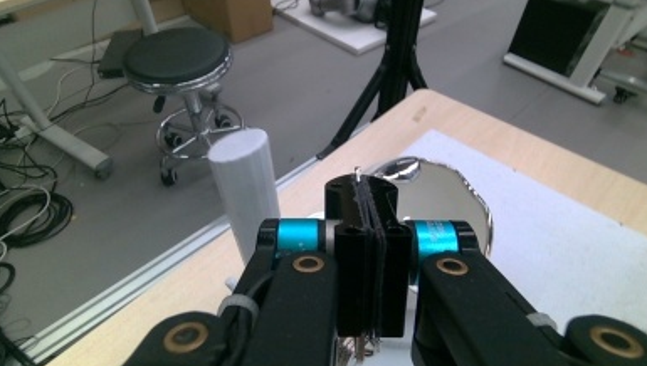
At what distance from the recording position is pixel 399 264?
0.271ft

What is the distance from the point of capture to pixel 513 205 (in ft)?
1.422

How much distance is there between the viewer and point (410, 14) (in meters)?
1.185

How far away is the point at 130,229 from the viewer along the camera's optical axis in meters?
1.200

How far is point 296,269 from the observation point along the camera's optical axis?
0.071 meters

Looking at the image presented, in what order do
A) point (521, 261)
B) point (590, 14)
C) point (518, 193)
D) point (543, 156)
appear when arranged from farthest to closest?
1. point (590, 14)
2. point (543, 156)
3. point (518, 193)
4. point (521, 261)

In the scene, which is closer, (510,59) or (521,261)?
(521,261)

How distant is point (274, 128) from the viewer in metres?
1.553

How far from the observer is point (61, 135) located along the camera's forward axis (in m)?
1.408

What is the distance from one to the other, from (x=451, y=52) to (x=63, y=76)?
2.010 meters

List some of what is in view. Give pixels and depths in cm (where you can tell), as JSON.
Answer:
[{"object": "thin wire", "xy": [358, 173]}, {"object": "egg-shaped bowl", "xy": [446, 197], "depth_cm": 34.0}]

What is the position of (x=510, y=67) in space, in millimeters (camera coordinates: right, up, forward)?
(953, 588, 1865)

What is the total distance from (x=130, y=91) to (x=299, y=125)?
857 mm

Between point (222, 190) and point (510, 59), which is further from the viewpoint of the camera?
point (510, 59)

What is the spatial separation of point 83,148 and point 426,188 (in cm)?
142.1

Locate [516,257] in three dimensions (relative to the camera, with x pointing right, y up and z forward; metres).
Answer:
(0.205, -0.080, 0.385)

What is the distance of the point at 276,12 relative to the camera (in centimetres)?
227.8

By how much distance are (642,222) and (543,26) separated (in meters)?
1.621
